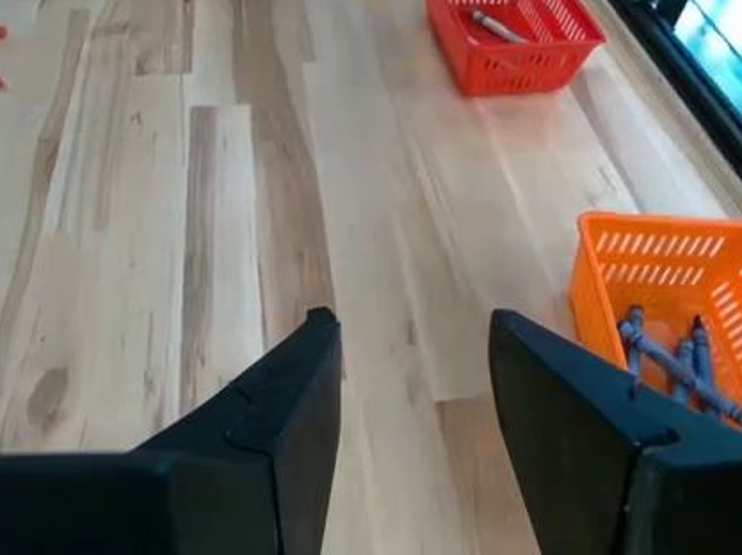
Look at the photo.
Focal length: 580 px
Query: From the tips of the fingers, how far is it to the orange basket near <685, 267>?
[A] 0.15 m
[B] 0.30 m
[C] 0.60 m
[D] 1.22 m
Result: B
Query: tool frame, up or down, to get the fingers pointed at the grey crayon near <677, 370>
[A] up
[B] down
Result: B
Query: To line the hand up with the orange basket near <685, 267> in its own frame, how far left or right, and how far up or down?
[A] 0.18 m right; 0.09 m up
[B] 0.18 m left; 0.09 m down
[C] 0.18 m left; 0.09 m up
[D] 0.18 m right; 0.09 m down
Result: D
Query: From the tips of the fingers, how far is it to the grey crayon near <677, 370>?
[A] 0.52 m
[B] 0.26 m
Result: B
